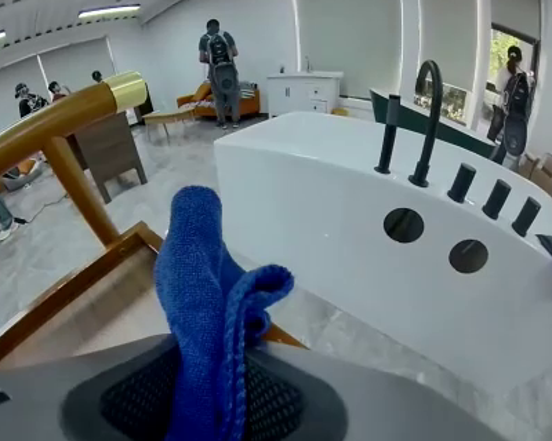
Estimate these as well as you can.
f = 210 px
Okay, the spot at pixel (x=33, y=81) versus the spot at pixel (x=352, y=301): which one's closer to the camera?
The spot at pixel (x=352, y=301)
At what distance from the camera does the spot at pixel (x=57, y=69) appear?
Approximately 2.31 metres
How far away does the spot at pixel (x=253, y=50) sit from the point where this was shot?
Approximately 3.15 metres
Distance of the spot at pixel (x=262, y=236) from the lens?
Approximately 0.90 metres
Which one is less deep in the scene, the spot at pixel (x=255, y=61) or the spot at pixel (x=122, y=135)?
The spot at pixel (x=122, y=135)
